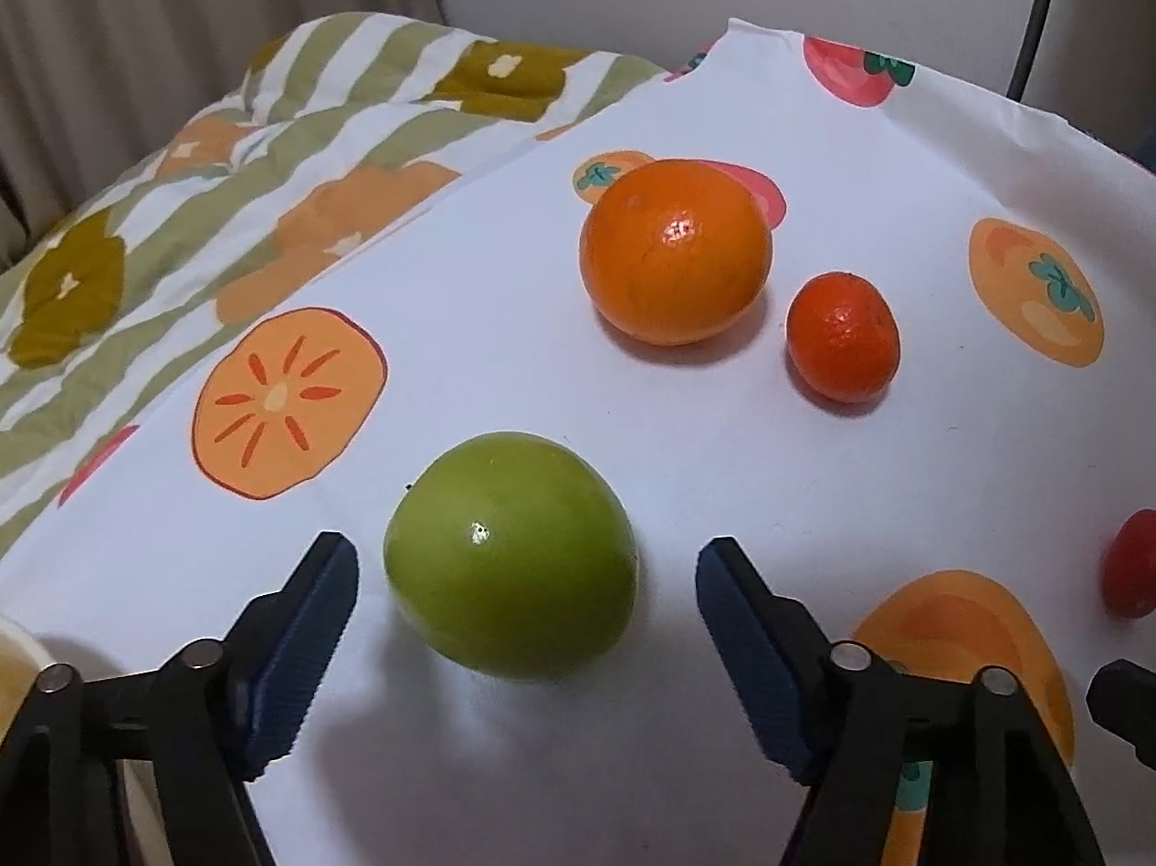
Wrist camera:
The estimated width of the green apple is 4.9 cm.
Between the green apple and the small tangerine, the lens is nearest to the green apple.
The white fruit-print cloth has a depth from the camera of 16.5 cm.
